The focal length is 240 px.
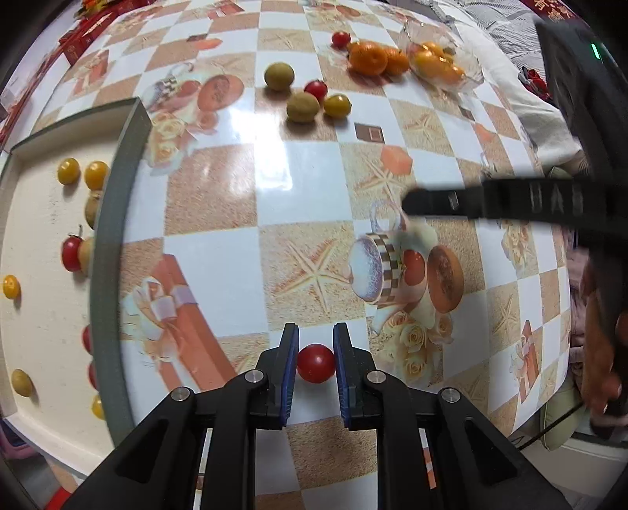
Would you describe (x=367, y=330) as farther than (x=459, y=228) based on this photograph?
No

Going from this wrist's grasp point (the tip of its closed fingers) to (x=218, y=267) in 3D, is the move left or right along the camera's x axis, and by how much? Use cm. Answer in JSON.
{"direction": "left", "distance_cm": 6.0}

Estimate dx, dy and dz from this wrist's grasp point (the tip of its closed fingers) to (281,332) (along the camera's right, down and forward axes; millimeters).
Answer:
(-21, 5, 13)

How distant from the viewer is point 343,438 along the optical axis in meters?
0.142

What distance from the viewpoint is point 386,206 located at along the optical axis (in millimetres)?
170

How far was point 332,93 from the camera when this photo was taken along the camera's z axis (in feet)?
0.579

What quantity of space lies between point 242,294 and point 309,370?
62 mm

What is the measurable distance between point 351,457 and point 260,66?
13.58 inches

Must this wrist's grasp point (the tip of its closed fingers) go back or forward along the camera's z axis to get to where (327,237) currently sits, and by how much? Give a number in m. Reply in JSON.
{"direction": "forward", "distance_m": 0.027}

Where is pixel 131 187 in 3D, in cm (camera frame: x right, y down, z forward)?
(-13.4, -5.9, 13.1)

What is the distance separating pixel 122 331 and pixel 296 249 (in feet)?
0.440

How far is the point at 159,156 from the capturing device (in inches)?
5.49

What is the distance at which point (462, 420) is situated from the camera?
0.160ft

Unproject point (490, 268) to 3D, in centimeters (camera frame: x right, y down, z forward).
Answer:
(16.6, 0.1, 18.7)

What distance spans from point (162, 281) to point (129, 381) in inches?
3.06

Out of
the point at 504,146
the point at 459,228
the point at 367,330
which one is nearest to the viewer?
the point at 367,330

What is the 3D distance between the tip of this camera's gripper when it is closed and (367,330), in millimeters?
43

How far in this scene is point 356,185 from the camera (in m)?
0.167

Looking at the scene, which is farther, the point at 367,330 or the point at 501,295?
the point at 501,295

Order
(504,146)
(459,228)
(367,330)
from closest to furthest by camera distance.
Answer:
1. (367,330)
2. (459,228)
3. (504,146)

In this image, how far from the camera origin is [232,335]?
0.138m

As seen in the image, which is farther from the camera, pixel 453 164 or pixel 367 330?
pixel 453 164

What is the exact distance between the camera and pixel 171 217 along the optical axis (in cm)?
13.7

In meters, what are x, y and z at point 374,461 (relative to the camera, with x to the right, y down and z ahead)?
(0.046, 0.153, 0.142)

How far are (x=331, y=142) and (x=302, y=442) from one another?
0.219 metres

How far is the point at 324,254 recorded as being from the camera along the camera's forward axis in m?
0.156

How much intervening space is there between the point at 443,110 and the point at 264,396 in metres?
0.311
